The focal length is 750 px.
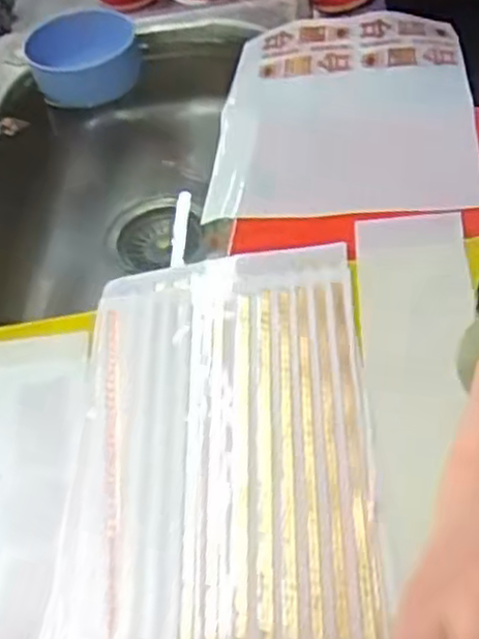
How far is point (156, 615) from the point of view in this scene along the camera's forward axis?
374mm

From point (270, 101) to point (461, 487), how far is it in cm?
47.9

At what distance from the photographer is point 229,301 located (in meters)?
0.497

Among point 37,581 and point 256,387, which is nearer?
point 37,581

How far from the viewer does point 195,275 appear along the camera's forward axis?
509 millimetres

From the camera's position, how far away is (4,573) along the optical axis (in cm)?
40.9

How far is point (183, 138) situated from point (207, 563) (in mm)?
528

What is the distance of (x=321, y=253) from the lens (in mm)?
508

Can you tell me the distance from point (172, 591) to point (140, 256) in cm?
39.9

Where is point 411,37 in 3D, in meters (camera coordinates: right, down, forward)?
(0.163, -0.266, 0.696)

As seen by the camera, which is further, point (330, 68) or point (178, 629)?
point (330, 68)

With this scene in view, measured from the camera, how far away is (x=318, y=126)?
62.3 centimetres

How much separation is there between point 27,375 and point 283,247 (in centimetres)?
19.1

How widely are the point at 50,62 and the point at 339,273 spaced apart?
416 millimetres

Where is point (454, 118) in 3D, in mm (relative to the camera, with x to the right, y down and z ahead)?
(176, -164, 598)

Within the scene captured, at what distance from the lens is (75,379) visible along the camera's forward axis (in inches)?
19.11

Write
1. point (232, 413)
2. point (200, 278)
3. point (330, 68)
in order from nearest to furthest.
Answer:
point (232, 413)
point (200, 278)
point (330, 68)

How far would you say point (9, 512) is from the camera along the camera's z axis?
0.437 metres

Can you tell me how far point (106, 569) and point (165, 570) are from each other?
0.032 metres

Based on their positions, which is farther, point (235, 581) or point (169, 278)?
point (169, 278)

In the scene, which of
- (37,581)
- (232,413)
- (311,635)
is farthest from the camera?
(232,413)

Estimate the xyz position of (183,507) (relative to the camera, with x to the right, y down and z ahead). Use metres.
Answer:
(-0.030, 0.103, 0.414)

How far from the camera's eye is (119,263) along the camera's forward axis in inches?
28.21
